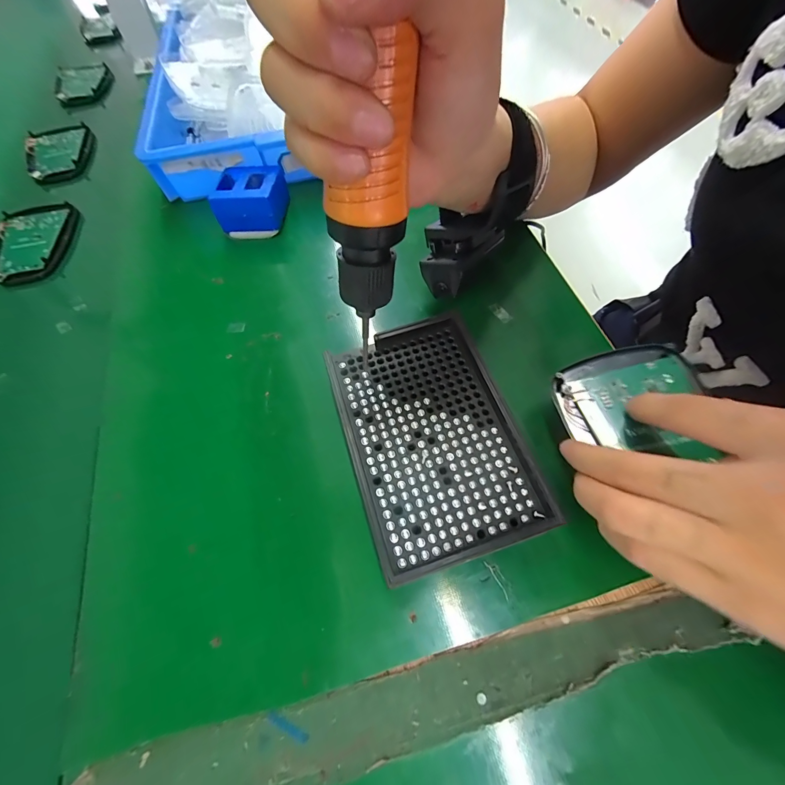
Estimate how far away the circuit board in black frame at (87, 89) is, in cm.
44.3
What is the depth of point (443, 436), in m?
0.191
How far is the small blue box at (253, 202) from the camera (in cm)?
29.6
